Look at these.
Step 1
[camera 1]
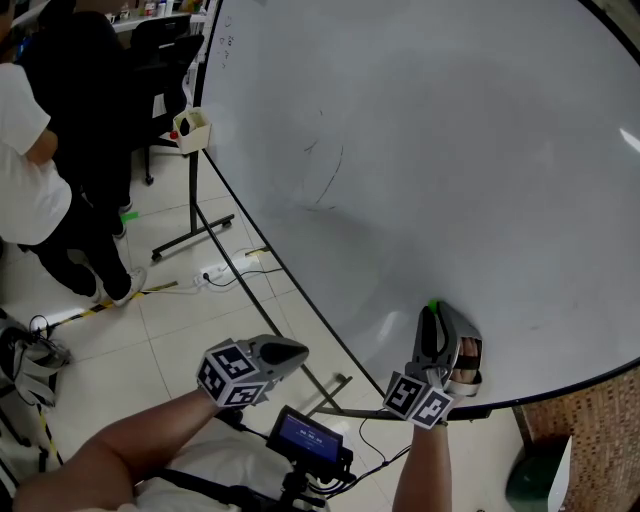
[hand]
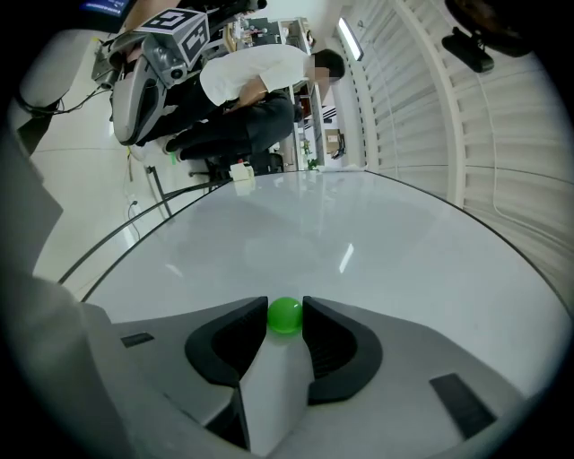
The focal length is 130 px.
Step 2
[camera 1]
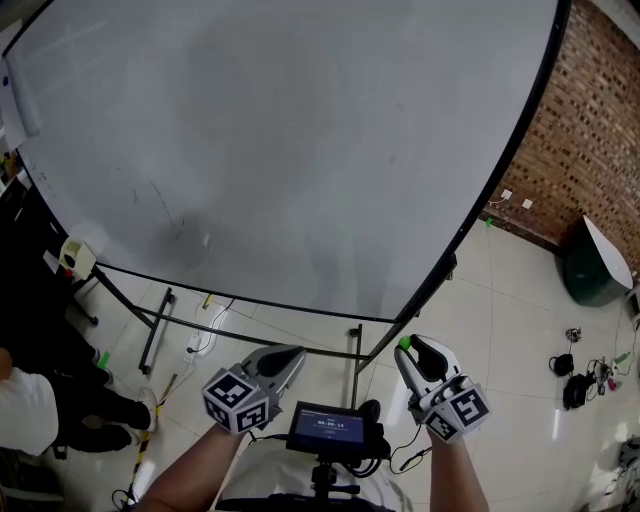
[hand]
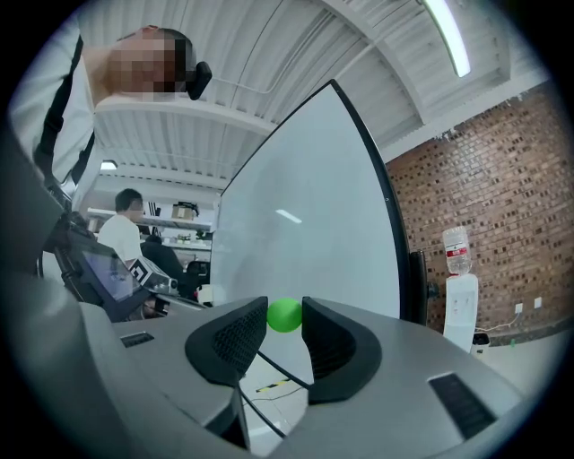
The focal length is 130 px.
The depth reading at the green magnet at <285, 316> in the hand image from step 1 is 96 mm.
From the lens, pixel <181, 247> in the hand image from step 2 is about 2087 mm away.
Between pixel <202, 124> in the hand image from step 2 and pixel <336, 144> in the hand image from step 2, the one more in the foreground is pixel <336, 144> in the hand image from step 2.
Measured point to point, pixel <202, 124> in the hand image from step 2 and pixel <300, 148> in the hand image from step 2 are 2106 mm apart.
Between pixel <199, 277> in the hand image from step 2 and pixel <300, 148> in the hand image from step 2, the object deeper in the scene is pixel <199, 277> in the hand image from step 2.
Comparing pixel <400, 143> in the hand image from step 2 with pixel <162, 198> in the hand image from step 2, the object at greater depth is pixel <162, 198> in the hand image from step 2.
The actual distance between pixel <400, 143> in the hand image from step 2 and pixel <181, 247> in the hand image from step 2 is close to 4036 mm.
